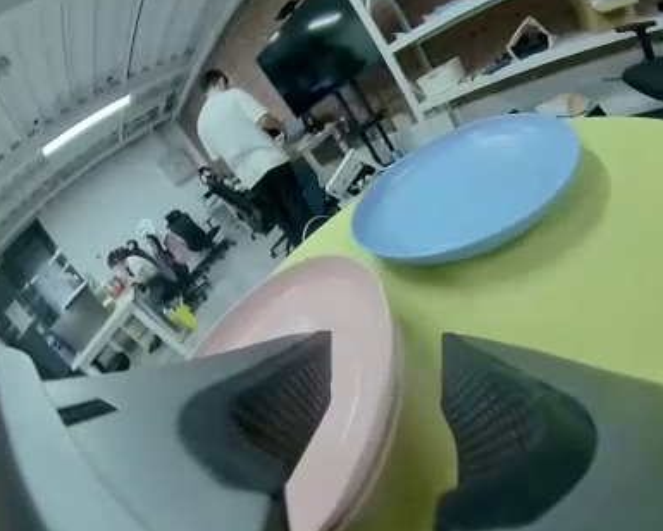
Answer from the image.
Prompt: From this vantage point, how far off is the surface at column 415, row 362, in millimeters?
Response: Estimated at 159mm.

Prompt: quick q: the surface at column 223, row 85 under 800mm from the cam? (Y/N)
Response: N

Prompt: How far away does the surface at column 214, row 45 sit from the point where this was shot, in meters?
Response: The camera is 2.592m from the surface at column 214, row 45.

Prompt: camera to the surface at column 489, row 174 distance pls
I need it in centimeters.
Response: Approximately 23.8cm.

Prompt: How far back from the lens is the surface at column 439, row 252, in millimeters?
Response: It's about 175mm away.

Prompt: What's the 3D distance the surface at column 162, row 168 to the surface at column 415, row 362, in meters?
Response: I get 5.790m.

